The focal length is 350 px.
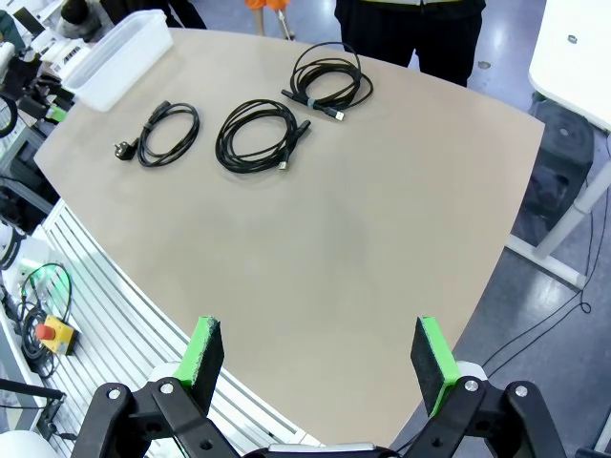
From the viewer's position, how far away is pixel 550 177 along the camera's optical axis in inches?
42.89

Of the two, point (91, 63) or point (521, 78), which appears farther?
point (521, 78)

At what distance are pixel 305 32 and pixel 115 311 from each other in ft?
7.25

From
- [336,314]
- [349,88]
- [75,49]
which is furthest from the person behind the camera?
[75,49]

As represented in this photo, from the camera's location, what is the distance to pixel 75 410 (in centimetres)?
62.0

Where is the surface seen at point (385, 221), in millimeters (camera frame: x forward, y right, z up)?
(472, 107, 20)

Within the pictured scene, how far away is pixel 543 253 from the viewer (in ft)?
3.64

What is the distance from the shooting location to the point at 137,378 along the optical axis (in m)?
0.62

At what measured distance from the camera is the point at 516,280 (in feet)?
3.86

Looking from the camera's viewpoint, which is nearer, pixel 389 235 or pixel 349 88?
pixel 389 235

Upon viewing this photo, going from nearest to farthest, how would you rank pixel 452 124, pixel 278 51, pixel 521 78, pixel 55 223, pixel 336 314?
pixel 336 314, pixel 452 124, pixel 278 51, pixel 55 223, pixel 521 78

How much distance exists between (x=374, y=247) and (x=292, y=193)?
154mm

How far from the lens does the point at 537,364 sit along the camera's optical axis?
102.7 cm

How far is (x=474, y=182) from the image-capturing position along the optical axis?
0.46 m

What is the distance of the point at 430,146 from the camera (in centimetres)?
50.3

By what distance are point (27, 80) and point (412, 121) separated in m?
0.70

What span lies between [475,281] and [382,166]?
0.22 m

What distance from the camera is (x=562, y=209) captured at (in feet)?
3.65

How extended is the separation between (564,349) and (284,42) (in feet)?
4.52

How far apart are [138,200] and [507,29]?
94.37 inches

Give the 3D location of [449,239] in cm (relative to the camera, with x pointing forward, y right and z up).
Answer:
(44.0, 18.9, -0.3)

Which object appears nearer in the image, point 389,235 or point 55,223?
point 389,235

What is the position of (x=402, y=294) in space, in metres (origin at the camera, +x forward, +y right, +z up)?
(0.426, 0.120, -0.073)
